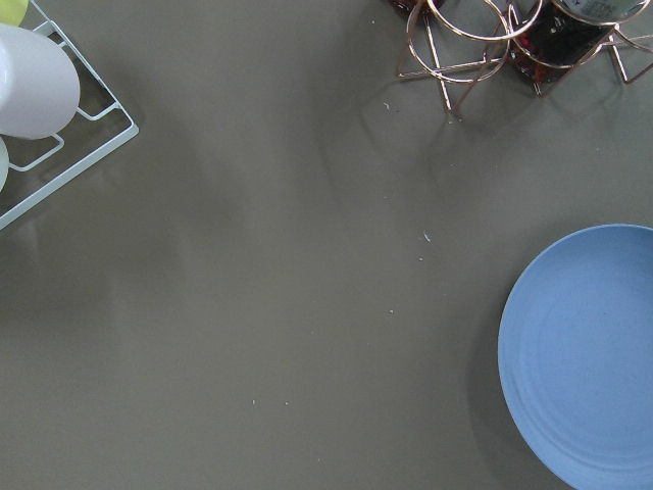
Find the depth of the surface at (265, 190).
0.421 metres.
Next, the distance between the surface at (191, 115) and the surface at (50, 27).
0.152 metres.
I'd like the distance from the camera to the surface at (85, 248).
0.405 metres.
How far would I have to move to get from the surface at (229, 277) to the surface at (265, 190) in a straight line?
0.083 metres.
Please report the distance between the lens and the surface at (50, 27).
0.428 metres.
